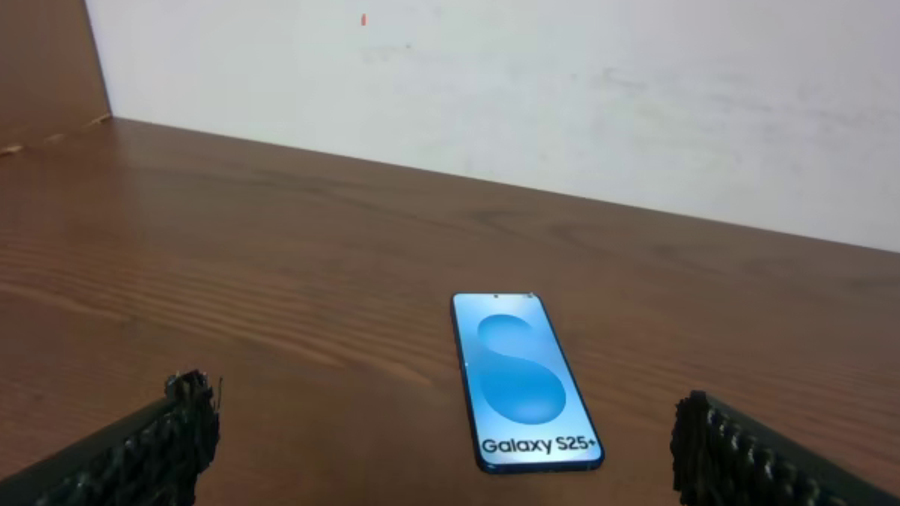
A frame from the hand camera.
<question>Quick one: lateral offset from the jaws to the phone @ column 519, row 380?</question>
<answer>5.0 centimeters right</answer>
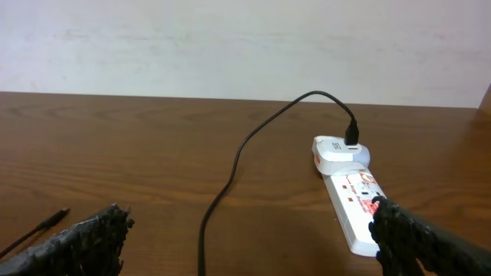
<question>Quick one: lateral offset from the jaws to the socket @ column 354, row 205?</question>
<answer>13.0 centimeters right</answer>
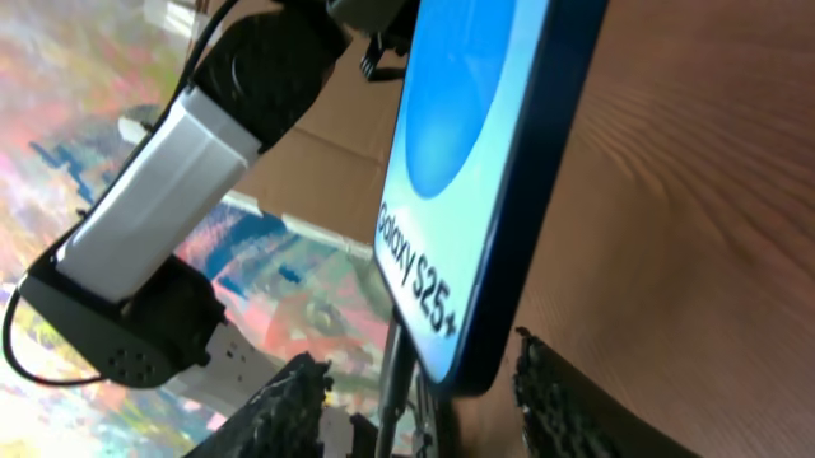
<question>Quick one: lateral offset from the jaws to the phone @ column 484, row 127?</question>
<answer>1.4 centimeters right</answer>
